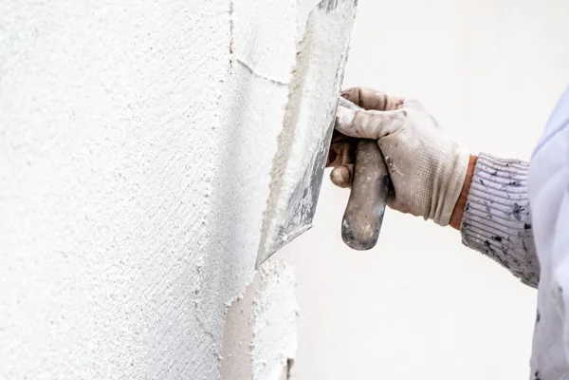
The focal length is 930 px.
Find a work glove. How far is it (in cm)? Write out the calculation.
Location: (401, 152)
Edge pixels: (339, 106), (456, 198)
Span in the image = sqrt((456 - 339)^2 + (198 - 106)^2) = 149 px
Physical span: about 13.0 cm
Depth = focal length * physical span / span in the image = 930 * 13.0 / 149 = 81.1 cm
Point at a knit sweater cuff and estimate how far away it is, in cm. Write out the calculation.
Location: (502, 217)
Edge pixels: (486, 154), (522, 281)
Span in the image = sqrt((522 - 486)^2 + (281 - 154)^2) = 132 px
Physical span: about 11.4 cm
Depth = focal length * physical span / span in the image = 930 * 11.4 / 132 = 80.3 cm
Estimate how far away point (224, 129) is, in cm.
67.9
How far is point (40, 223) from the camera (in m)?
0.509
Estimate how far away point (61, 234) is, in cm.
52.3
